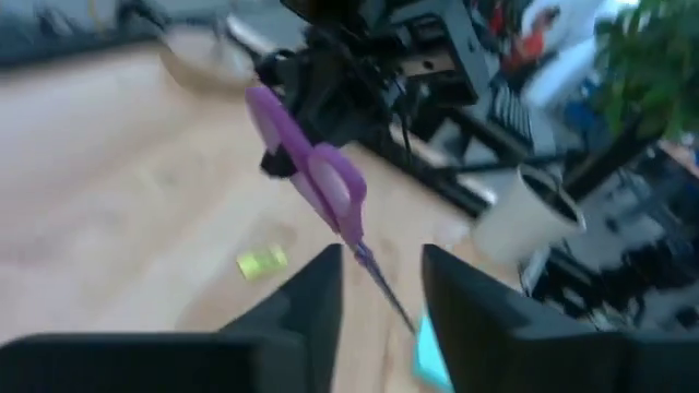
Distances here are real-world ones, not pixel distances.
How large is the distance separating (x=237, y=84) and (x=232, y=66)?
44 mm

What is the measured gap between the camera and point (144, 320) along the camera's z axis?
0.902 ft

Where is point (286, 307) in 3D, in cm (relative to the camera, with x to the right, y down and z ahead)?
(-1.2, 2.0, 6.7)

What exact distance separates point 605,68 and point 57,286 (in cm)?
62.2

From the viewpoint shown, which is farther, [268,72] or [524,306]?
[268,72]

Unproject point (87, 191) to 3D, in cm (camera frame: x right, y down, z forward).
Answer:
(-24.6, -0.8, 32.6)

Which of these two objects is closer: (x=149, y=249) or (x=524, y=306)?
(x=524, y=306)

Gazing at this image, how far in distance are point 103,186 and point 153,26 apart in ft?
1.10

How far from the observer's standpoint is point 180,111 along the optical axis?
47.1cm

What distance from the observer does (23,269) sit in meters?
0.26

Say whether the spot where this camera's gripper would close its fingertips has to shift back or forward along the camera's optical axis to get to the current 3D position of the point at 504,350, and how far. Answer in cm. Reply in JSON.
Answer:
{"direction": "back", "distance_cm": 4.9}

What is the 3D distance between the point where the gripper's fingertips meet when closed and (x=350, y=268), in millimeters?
324

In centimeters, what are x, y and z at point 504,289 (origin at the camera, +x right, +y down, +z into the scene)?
(3.2, 1.9, 7.4)

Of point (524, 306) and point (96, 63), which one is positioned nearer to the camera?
point (524, 306)

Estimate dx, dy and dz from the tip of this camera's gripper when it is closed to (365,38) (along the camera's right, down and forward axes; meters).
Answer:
(-0.003, -0.111, 0.092)

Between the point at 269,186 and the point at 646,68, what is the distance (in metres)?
0.46

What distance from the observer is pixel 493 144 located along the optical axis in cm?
97.4

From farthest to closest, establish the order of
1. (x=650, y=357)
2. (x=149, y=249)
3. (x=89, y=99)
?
(x=89, y=99)
(x=149, y=249)
(x=650, y=357)

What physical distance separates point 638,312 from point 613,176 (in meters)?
0.34

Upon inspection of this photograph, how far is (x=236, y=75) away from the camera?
54.6 centimetres

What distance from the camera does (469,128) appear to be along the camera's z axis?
0.98m

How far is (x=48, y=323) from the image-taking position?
0.799 ft

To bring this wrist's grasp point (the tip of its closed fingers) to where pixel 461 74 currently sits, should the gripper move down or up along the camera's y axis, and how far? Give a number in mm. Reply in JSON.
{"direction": "up", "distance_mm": 81}

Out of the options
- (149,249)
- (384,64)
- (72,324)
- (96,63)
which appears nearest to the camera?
(384,64)

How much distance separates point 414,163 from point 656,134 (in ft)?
1.16

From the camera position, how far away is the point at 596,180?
1.883 ft

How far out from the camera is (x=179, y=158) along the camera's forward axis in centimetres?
41.2
